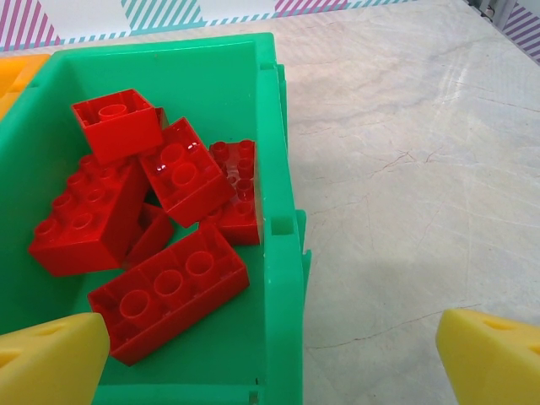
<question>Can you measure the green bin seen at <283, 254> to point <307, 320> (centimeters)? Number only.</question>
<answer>7.9</answer>
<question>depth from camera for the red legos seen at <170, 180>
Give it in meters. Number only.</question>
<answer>0.160</answer>
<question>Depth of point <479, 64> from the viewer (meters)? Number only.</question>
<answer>0.280</answer>
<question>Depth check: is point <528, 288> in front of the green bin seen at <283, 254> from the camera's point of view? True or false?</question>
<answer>False.</answer>
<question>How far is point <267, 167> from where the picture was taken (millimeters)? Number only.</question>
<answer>114</answer>
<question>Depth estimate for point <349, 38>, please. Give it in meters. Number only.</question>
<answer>0.325</answer>
